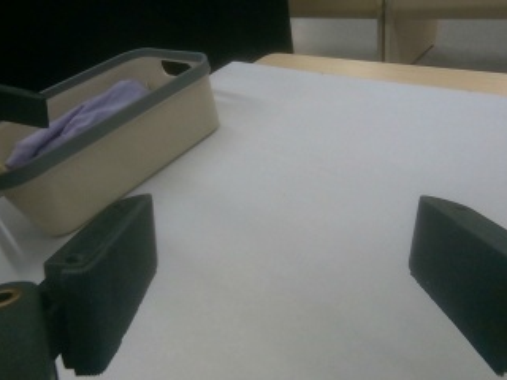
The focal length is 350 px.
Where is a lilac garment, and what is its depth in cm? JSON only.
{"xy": [127, 91], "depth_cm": 49.7}
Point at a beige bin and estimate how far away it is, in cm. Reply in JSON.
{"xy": [75, 178], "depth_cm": 33.0}
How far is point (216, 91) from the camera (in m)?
0.549
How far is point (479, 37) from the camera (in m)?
1.980
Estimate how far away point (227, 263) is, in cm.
27.8
